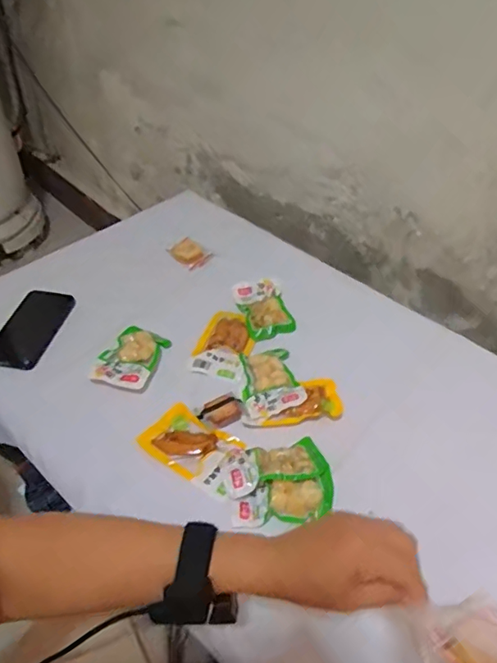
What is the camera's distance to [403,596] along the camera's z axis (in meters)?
0.359

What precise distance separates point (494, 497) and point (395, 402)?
0.166 metres

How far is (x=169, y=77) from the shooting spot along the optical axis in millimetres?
1250

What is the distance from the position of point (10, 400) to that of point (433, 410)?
57.8cm

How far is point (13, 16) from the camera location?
4.904 feet

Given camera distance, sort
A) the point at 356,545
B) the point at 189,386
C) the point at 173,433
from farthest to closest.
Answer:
the point at 189,386, the point at 173,433, the point at 356,545

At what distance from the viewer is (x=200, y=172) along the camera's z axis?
1.347 m

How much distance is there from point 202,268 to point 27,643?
0.607 metres

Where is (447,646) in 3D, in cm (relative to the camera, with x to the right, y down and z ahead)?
(16.3, 25.9, 39.8)

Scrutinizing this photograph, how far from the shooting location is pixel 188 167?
4.436 feet

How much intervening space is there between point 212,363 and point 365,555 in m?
0.431

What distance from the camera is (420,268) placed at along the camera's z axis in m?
0.996

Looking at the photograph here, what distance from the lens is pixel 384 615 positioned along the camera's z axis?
0.477 meters

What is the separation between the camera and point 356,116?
979 millimetres

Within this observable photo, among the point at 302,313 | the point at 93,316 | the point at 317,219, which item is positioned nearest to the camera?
the point at 93,316

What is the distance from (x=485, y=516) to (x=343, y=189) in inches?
27.24

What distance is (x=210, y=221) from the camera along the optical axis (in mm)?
989

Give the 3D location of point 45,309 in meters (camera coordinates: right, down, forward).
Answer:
(-0.311, -0.031, 0.822)

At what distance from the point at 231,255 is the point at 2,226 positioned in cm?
95.0

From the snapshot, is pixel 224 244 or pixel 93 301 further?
pixel 224 244

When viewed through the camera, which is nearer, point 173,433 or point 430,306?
point 173,433

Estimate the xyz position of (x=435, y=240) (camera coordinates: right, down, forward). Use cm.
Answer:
(34.0, -16.4, 95.6)

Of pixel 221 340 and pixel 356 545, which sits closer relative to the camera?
pixel 356 545
